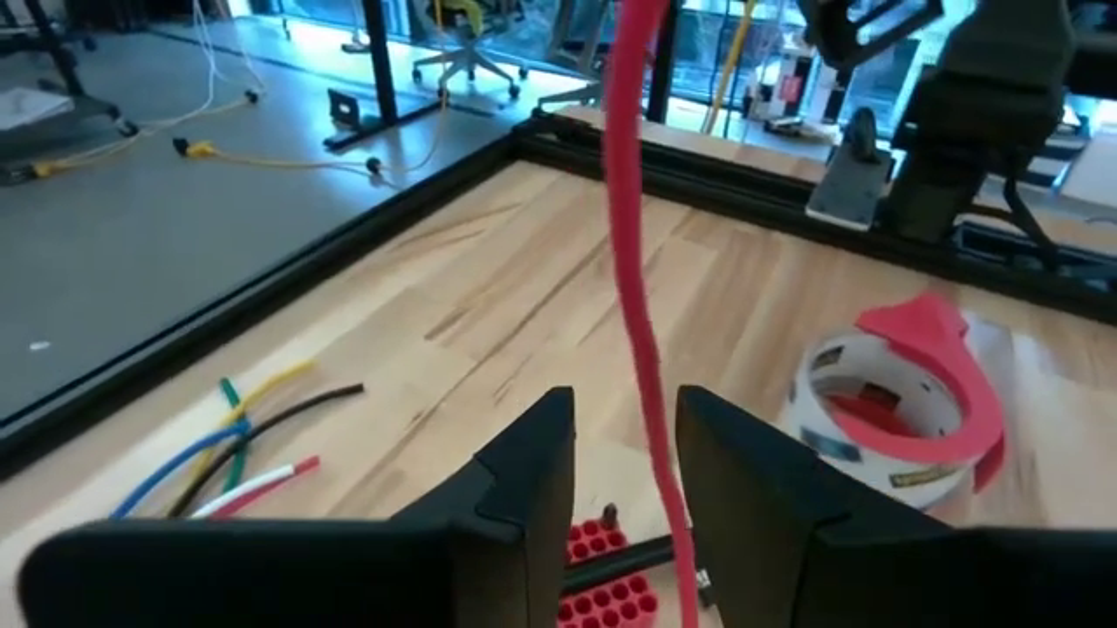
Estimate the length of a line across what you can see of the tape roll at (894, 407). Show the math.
Physical size ≈ 9.0 cm
Edges: (856, 329), (931, 506)
Size in pixels = √((931 − 856)² + (506 − 329)²) = 192 px
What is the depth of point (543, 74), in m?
3.32
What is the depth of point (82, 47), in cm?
358.6
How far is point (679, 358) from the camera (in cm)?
35.0
